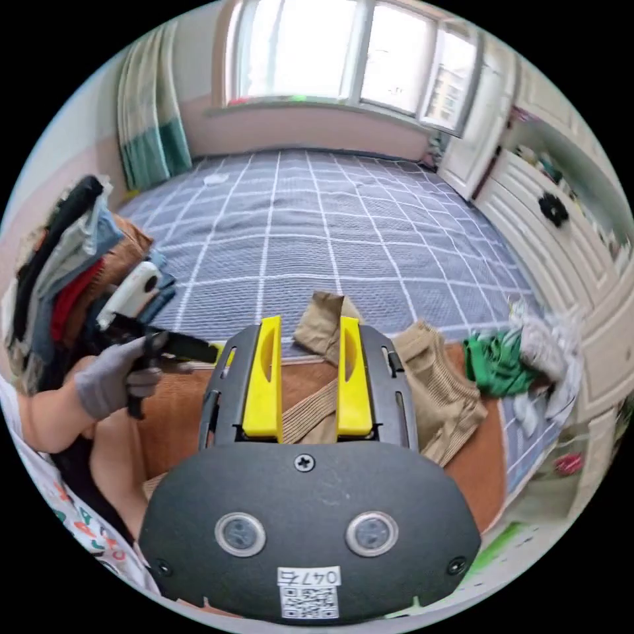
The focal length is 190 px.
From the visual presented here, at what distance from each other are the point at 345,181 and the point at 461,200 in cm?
120.3

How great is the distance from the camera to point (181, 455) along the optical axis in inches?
13.32

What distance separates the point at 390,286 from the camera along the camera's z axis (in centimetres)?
67.6

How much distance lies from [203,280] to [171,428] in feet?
1.673

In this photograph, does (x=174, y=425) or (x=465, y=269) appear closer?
(x=174, y=425)

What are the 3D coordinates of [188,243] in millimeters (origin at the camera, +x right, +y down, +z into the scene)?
(-608, -374, 695)

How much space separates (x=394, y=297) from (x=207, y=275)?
0.709 metres

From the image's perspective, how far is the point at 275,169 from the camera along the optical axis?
1.140 m

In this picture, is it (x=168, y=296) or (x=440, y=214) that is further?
(x=440, y=214)

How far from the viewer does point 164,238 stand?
0.709 m

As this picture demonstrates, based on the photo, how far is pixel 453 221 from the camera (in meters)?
1.033

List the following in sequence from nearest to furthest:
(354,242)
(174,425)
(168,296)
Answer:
(174,425)
(168,296)
(354,242)

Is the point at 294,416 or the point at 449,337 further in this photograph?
the point at 449,337

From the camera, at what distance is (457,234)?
3.151 feet

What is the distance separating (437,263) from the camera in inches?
30.66

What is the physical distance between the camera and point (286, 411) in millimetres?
422

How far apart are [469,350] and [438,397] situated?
227mm

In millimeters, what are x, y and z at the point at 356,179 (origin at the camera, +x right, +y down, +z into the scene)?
(285, -1095, 1148)

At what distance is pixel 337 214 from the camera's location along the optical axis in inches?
34.21

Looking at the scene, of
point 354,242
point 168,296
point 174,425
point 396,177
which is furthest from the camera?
point 396,177

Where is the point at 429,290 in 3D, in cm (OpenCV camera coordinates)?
(46.4, -14.0, 69.1)

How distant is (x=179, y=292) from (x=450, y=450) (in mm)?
1042

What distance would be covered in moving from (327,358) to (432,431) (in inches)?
14.44
